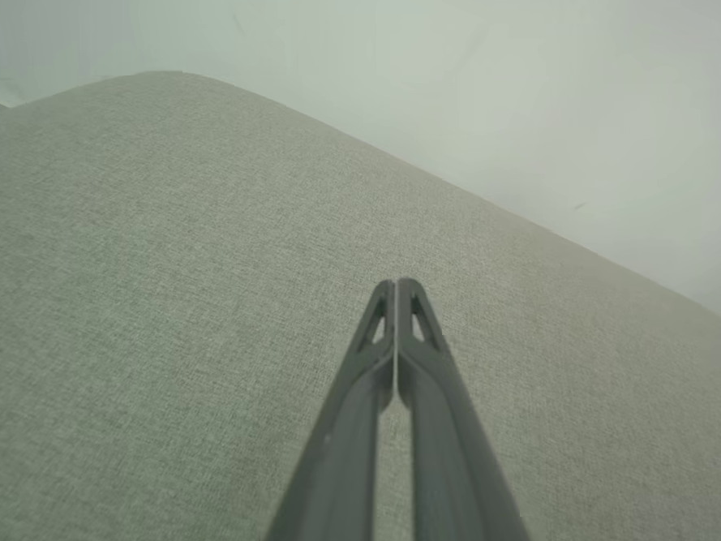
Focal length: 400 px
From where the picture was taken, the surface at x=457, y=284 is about 30 cm away.
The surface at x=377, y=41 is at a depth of 57 cm.
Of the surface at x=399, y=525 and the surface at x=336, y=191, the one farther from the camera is the surface at x=336, y=191.
